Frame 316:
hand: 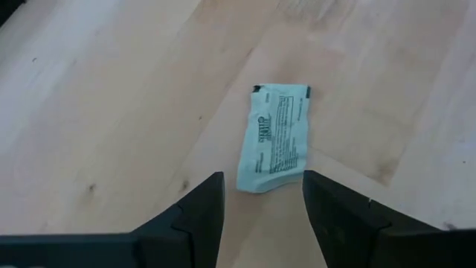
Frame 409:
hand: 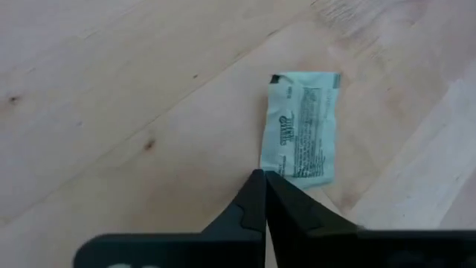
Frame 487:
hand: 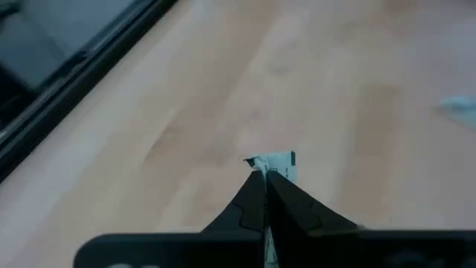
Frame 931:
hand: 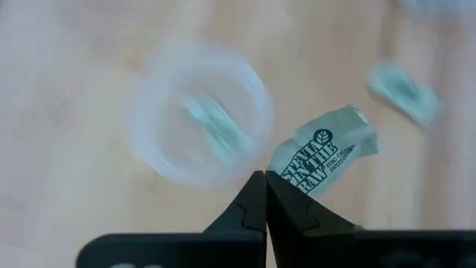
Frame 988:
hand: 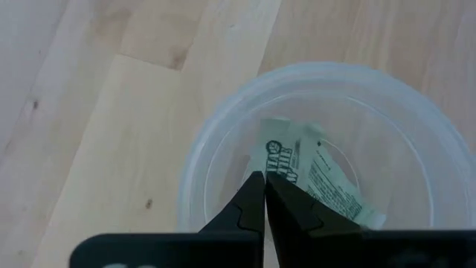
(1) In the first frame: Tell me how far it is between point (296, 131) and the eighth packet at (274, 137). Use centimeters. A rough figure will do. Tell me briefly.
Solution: My estimate is 1 centimetre.
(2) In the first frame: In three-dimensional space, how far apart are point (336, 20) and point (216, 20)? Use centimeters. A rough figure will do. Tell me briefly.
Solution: Around 7 centimetres.
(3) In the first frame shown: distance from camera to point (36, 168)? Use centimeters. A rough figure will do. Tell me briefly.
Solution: Roughly 12 centimetres.
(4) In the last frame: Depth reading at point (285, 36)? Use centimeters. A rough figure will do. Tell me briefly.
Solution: Around 14 centimetres.
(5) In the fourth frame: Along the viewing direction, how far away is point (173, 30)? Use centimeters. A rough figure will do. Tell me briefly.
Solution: It's about 25 centimetres away.
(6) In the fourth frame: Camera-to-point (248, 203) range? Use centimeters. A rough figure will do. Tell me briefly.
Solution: Its depth is about 7 centimetres.
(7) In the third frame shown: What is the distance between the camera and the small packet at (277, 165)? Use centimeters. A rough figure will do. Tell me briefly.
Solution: About 11 centimetres from the camera.
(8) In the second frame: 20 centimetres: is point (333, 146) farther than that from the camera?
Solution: No.
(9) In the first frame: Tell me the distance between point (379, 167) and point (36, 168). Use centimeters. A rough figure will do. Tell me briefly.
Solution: Roughly 17 centimetres.
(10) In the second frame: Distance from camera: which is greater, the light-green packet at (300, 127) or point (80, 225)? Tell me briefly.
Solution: That's the light-green packet at (300, 127).
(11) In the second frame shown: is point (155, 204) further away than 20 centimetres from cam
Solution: No.
